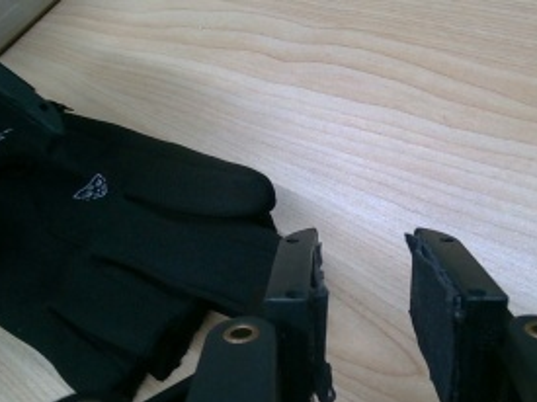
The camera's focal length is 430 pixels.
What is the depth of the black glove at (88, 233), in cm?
19.4
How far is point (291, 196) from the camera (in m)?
0.188
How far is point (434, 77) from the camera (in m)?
0.200
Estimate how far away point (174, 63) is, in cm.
24.9
